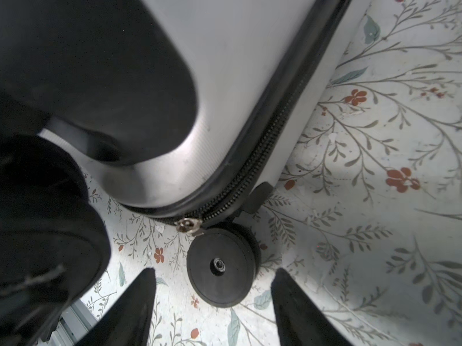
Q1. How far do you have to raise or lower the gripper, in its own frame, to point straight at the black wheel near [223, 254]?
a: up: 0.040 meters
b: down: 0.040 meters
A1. b

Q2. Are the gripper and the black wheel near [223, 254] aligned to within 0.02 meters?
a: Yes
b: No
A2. b

